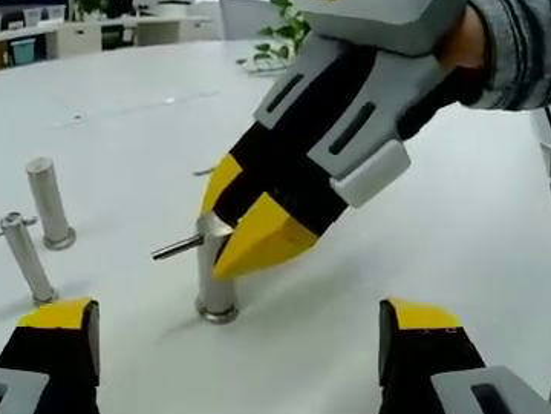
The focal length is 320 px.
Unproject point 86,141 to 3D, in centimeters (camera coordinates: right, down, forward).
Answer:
(-22.3, -7.3, 33.1)

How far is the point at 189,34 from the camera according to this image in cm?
275.0

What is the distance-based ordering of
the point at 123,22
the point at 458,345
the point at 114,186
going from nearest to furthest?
the point at 458,345, the point at 114,186, the point at 123,22

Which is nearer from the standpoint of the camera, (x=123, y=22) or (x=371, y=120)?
(x=371, y=120)

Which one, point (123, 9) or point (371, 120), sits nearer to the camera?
point (371, 120)

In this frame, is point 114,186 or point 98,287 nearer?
point 98,287

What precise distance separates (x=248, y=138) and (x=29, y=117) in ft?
1.406

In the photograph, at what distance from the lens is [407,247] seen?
255 mm

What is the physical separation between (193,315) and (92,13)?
3.318 meters

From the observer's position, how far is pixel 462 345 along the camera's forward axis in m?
0.080

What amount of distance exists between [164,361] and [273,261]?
8.0 centimetres

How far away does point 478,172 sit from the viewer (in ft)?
1.329

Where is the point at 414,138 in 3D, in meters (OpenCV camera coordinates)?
(0.225, -0.101, 0.479)

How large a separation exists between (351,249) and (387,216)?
66 millimetres

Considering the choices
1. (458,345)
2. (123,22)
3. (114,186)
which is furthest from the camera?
(123,22)

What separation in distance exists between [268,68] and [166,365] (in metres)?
0.756

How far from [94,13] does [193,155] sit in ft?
10.274

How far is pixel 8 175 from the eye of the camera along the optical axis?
250 millimetres

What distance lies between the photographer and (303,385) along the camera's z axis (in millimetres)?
152

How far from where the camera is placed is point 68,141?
0.327m

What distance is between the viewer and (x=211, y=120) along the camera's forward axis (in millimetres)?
429

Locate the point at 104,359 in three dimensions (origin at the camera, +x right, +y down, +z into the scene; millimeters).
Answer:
(-86, 84, 141)

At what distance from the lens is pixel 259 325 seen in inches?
7.10
